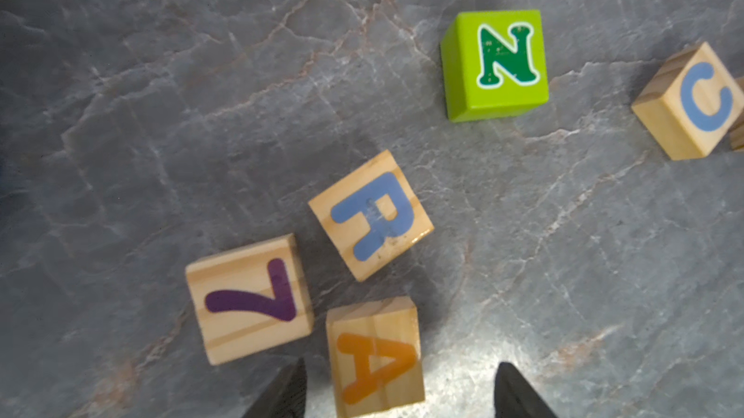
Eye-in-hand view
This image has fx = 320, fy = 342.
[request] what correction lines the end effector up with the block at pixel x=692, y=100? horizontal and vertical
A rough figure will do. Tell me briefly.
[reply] I'd say 114 mm to the right and 68 mm up.
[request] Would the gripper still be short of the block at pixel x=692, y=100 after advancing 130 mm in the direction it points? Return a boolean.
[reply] False
